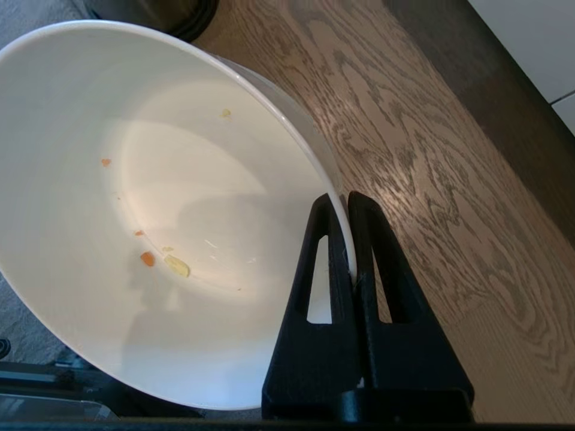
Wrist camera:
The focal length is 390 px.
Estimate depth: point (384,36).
About 63.0 centimetres.
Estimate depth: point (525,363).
About 59.7 centimetres.
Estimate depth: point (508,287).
About 59.8 centimetres.
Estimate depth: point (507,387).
About 59.8 centimetres.
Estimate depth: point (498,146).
About 60.4 centimetres.
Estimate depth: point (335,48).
About 63.8 centimetres.
